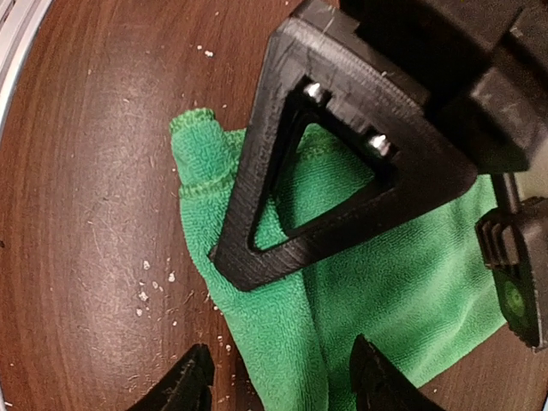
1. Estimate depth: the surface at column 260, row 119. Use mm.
76 millimetres
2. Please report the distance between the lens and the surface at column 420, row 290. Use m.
0.131 metres
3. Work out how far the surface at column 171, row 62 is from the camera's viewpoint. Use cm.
13.9 centimetres
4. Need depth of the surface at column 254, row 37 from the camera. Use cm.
15.0 centimetres
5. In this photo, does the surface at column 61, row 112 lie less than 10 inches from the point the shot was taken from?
yes
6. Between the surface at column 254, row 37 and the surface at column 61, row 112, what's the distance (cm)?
11.8 centimetres
